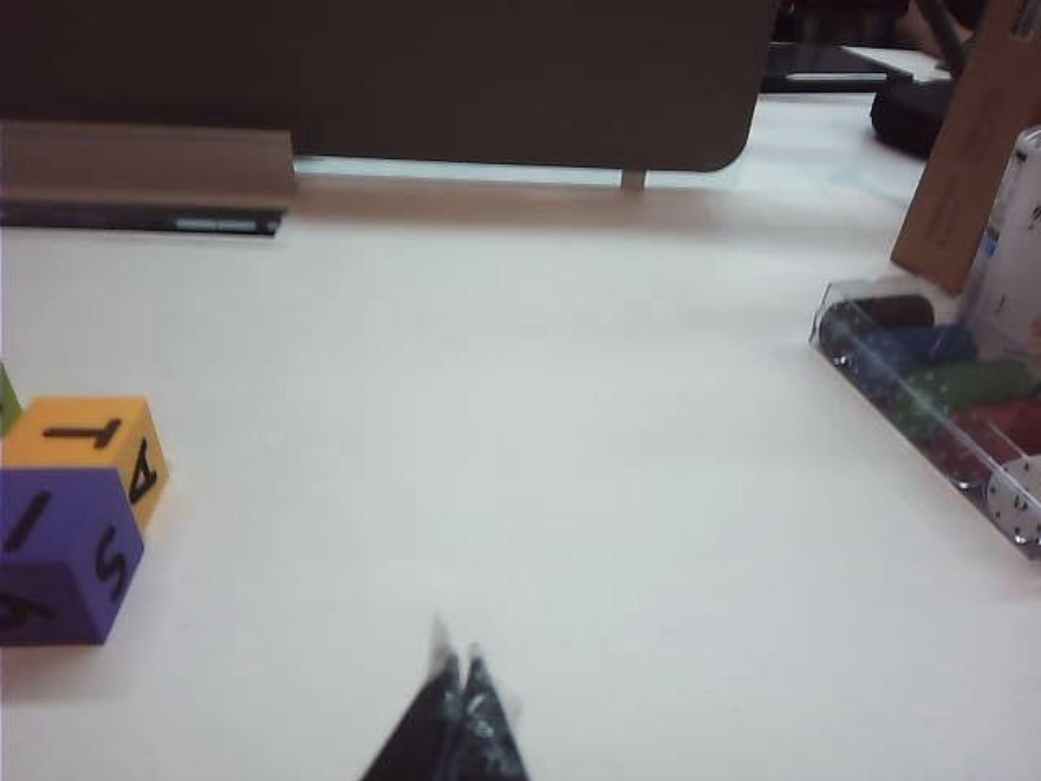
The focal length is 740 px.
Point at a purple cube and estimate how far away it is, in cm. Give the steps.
Position in the image: (70, 537)
Endpoints: (71, 469), (71, 643)
Size in pixels = 643 − 469 = 174 px
True size ≈ 7.0 cm
Depth = focal length × true size / size in pixels = 740 × 7.0 / 174 = 29.8 cm
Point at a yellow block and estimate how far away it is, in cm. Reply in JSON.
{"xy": [88, 431], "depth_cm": 33.0}
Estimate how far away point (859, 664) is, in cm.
31.7
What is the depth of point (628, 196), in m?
0.735
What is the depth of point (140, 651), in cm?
30.1
